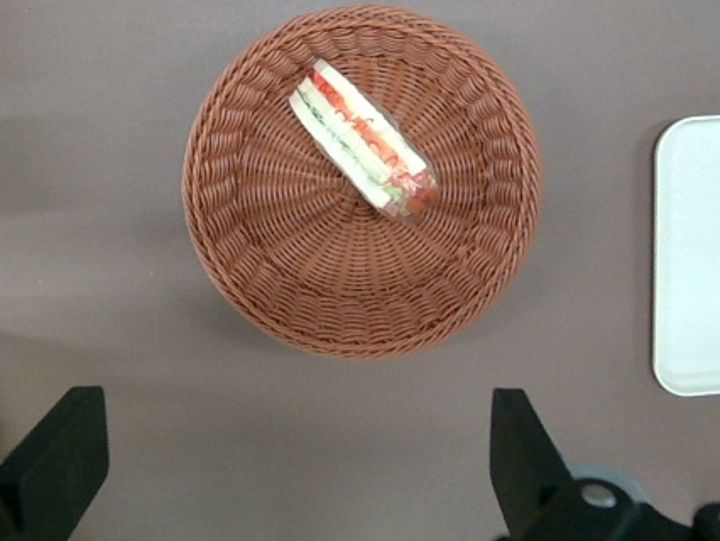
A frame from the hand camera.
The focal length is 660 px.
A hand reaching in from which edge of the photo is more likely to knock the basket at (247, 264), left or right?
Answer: Left.
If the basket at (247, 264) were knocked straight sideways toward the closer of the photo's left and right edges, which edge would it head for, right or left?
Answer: Left.
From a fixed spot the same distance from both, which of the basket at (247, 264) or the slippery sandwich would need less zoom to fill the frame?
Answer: The basket.
